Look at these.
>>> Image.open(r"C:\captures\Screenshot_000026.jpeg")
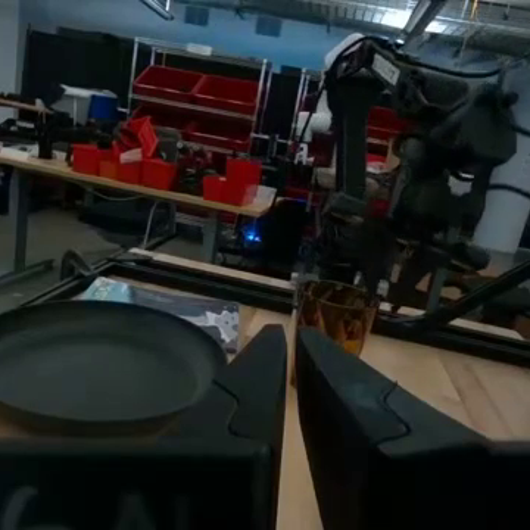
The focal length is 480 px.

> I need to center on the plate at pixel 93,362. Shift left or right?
The lateral correction needed for the plate at pixel 93,362 is to the left.
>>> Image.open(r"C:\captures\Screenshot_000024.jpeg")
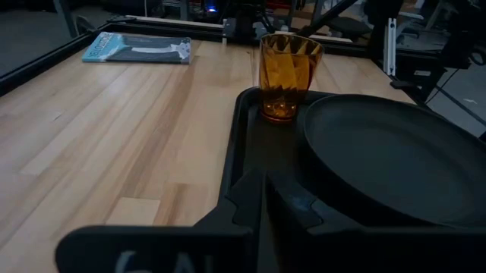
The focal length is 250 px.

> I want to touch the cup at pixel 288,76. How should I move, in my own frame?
The TCP reaches the cup at pixel 288,76 after a tool-frame translation of 5.0 cm to the right, 2.1 cm up and 25.8 cm forward.
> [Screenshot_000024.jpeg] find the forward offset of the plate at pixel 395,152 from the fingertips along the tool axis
Looking down the gripper's axis, the fingertips are behind the plate at pixel 395,152 by 24.9 cm.
